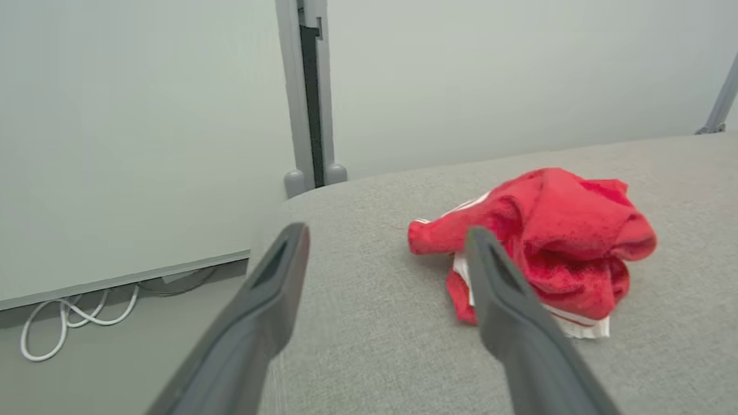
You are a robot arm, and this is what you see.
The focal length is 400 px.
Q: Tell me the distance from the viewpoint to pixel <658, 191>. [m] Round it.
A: 0.42 m
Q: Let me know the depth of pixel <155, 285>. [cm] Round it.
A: 83 cm
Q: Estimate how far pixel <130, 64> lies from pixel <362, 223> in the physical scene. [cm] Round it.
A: 44 cm
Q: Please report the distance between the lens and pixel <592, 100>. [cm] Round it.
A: 86 cm
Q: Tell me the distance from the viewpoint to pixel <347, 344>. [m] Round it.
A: 0.28 m
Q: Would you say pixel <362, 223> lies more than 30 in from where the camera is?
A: no
